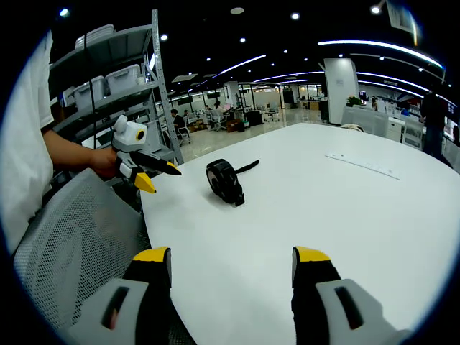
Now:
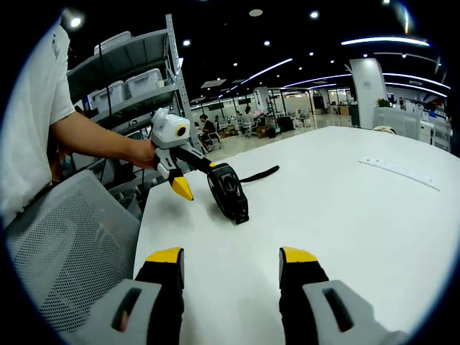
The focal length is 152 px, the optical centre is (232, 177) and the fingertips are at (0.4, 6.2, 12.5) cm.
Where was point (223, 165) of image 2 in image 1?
[222, 161]
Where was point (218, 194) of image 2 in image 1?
[219, 184]
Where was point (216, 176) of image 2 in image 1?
[218, 169]
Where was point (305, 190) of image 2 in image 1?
[284, 180]
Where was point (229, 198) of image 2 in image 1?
[229, 186]
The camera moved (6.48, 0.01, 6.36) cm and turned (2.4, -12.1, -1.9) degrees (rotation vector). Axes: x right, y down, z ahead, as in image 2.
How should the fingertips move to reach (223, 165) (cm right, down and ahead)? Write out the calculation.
In image 1: (222, 161)
Lens distortion: small
Corrected for the turn = (222, 161) rotated by (-2.4, 12.1, 1.9) degrees = (255, 168)
Shift in x = 255 − 223 = 32 px
Pixels from centre = 255 − 232 = 23 px
Depth = (focal length × move right − pixels from centre × move ahead) / shift = (152 × 6.48 − 23 × 6.36) / 32 = (984.96 − 146.28) / 32 = 838.68 / 32 = 26.2 cm
Right of the camera = (x − centre x) × depth / focal length = (223 − 232) × 26.2 / 152 = -1.6 cm
Down from the camera = (y − centre y) × depth / focal length = (165 − 177) × 26.2 / 152 = -2.1 cm
From the fingertips = (right, down, depth) − fingertips = (-1.6, -2.1, 26.2) − (0.4, 6.2, 12.5) = (-2.0, -8.3, 13.7) cm
Between the fingers? no
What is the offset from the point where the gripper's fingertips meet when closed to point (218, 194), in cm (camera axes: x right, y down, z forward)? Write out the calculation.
In image 1: (219, 184)
Lens distortion: small
Corrected for the turn = (219, 184) rotated by (-2.4, 12.1, 1.9) degrees = (251, 191)
Shift in x = 251 − 218 = 33 px
Pixels from centre = 251 − 232 = 19 px
Depth = (focal length × move right − pixels from centre × move ahead) / shift = (152 × 6.48 − 19 × 6.36) / 33 = (984.96 − 120.84) / 33 = 864.12 / 33 = 26.2 cm
Right of the camera = (x − centre x) × depth / focal length = (218 − 232) × 26.2 / 152 = -2.4 cm
Down from the camera = (y − centre y) × depth / focal length = (194 − 177) × 26.2 / 152 = 2.9 cm
From the fingertips = (right, down, depth) − fingertips = (-2.4, 2.9, 26.2) − (0.4, 6.2, 12.5) = (-2.8, -3.3, 13.7) cm
Between the fingers? no
